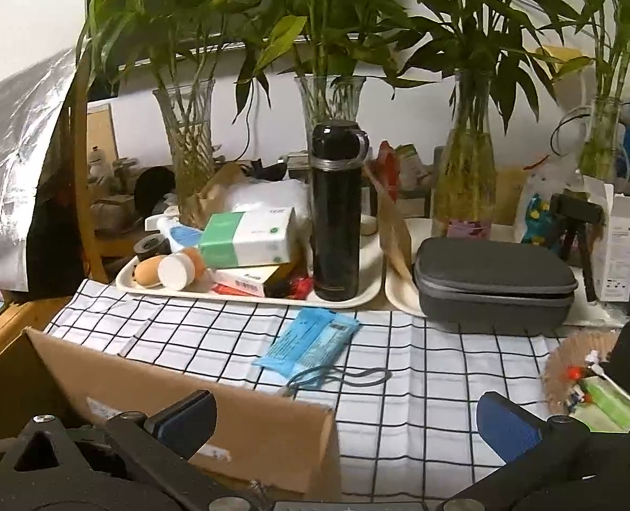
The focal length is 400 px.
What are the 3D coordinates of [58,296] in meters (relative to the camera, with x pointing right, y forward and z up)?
(-0.539, 0.711, -0.070)

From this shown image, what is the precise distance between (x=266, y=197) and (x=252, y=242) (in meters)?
0.15

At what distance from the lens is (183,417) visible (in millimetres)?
102

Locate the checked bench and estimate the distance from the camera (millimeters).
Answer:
(434, 408), 377 millimeters

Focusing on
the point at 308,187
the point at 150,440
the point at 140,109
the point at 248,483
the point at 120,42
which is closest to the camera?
the point at 150,440

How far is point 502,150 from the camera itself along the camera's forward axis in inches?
40.25

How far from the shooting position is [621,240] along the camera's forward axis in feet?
1.47

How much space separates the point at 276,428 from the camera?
204 mm

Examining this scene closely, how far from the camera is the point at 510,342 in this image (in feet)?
1.49

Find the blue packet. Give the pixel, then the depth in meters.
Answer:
(307, 345), 0.465 meters

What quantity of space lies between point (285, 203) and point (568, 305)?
0.45 meters

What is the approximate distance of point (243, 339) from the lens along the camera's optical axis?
498 mm

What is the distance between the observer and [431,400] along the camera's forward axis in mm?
387

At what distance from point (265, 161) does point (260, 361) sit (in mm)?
895

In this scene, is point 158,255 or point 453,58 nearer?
point 453,58

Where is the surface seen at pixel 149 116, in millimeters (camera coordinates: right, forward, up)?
(-581, 1256, 493)

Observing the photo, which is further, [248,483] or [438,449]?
[438,449]

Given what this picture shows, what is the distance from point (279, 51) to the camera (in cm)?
44.6

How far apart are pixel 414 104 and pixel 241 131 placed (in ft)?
1.77
